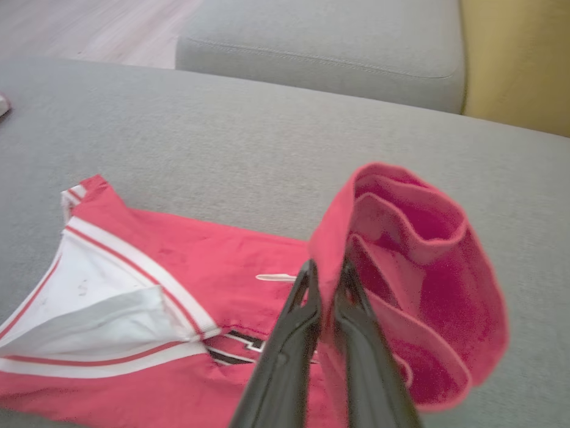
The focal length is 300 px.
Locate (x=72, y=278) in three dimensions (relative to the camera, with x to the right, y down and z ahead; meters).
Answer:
(-0.166, 0.051, 0.255)

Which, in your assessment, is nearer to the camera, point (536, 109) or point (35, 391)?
point (35, 391)

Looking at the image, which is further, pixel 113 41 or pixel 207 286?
pixel 113 41

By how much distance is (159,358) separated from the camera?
0.711 feet

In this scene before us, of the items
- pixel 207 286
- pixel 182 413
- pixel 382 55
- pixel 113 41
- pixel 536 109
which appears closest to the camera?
pixel 182 413

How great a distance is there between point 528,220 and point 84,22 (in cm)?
195.1

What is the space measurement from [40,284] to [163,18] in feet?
5.288

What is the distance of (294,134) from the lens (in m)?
0.362

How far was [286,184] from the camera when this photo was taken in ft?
1.038

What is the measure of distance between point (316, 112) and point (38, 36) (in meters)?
1.727

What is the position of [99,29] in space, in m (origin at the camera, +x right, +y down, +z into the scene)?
(-0.844, -0.847, 1.462)

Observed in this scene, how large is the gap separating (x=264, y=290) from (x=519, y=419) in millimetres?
200

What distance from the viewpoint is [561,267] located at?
23.6 centimetres

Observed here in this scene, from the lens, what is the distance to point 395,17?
59.1 cm

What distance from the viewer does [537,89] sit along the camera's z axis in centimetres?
39.6

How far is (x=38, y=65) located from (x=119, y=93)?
186 mm

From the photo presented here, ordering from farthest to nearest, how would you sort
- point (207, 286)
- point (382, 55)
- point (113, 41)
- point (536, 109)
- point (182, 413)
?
point (113, 41)
point (382, 55)
point (536, 109)
point (207, 286)
point (182, 413)

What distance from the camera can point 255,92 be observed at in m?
0.422

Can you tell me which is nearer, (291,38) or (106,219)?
(106,219)

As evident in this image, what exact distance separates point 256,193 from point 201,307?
0.127 metres

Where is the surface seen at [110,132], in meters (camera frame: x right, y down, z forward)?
(-0.211, -0.099, 0.392)

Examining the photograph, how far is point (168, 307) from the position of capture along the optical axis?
226 millimetres

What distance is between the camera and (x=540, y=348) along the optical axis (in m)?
0.204
